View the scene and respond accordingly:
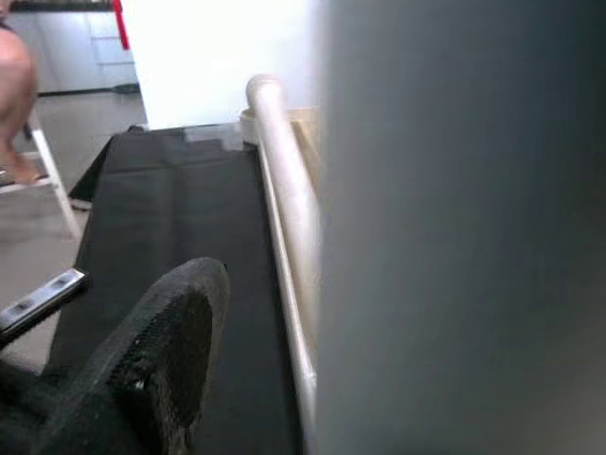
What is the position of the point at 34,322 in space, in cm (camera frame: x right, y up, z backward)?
(-14.2, -5.2, -20.2)

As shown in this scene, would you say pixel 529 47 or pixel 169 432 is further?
pixel 169 432

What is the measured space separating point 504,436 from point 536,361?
20mm

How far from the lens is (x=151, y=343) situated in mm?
64

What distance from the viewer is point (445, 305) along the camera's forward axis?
0.158 ft

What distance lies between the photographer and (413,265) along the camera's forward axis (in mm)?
50

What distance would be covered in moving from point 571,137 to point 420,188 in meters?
0.017

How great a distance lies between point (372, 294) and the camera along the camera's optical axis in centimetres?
5.4

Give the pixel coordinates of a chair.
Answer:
(55, 173)

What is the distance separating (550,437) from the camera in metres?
0.063

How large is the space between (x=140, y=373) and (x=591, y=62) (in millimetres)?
72

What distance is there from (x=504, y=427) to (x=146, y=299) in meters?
0.068

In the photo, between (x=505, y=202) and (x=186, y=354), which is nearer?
(x=505, y=202)

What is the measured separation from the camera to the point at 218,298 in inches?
3.57

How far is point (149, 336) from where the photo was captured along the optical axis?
2.56 inches

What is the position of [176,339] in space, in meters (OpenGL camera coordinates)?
(-0.023, -0.020, -0.068)

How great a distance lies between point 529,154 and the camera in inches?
1.67
